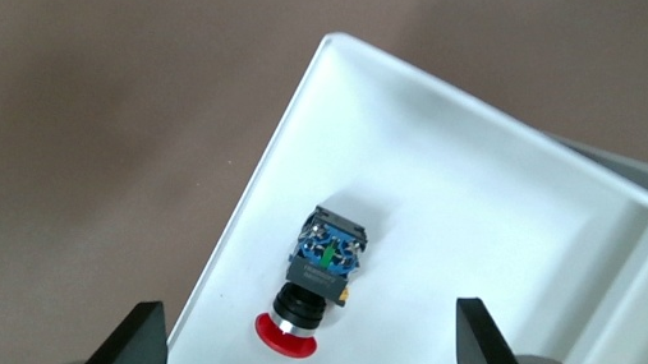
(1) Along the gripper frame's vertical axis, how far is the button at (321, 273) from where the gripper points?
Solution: down 1.3 in
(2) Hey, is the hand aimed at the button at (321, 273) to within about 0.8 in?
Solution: no
